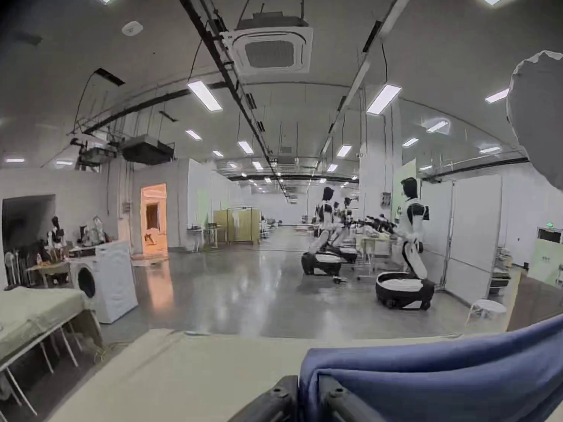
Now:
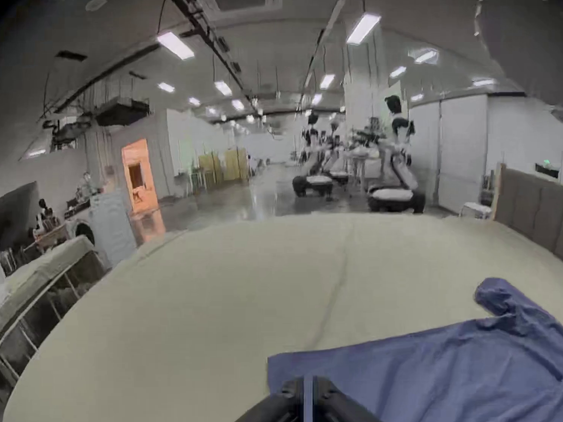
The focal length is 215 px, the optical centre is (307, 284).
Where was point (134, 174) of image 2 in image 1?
[151, 214]
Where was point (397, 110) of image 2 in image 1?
[413, 195]
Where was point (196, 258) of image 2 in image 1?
[192, 395]
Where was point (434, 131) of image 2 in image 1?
[446, 210]
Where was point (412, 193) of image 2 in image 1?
[422, 283]
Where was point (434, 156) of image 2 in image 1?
[444, 235]
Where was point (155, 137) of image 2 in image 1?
[175, 185]
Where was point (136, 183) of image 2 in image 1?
[151, 224]
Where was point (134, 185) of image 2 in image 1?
[149, 226]
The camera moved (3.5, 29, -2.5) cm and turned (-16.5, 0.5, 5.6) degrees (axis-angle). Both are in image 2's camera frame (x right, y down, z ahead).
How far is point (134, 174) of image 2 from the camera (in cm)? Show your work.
Match in image 1: (151, 214)
Lens distortion: too large to triangulate
Depth by eye ≈ 492.5 cm
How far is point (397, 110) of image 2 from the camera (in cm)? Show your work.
Match in image 1: (413, 195)
Lens distortion: too large to triangulate
Depth by eye ≈ 179.7 cm
